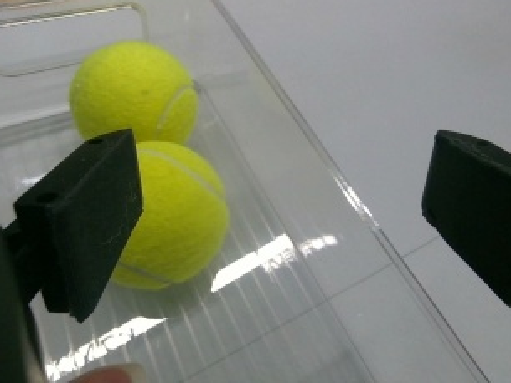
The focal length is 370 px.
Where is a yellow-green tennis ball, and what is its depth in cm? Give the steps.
Location: (133, 92)
Opposite edges: (69, 91), (195, 91)
Apparent span = 195 - 69 = 126 px
Real span ≈ 6.2 cm
Depth = focal length · real span / apparent span = 370 · 6.2 / 126 = 18.2 cm
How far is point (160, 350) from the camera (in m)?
0.17
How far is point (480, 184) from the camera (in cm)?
8.2
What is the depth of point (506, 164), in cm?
7.8
